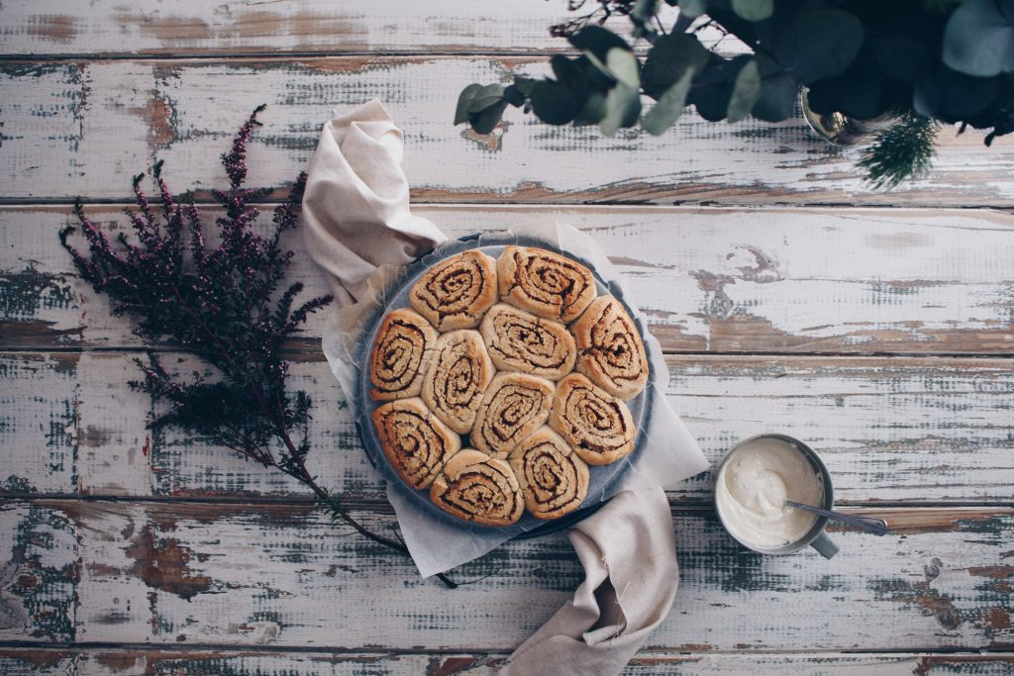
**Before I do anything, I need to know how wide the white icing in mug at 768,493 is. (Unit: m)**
approximately 0.095 metres

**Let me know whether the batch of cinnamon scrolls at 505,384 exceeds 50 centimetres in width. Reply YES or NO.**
NO

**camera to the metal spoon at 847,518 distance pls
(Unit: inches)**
approximately 29.9 inches

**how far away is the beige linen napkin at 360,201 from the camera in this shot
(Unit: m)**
approximately 0.785 metres

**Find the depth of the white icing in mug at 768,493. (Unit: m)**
approximately 0.791 metres

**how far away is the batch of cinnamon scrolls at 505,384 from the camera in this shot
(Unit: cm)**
approximately 76.0 centimetres

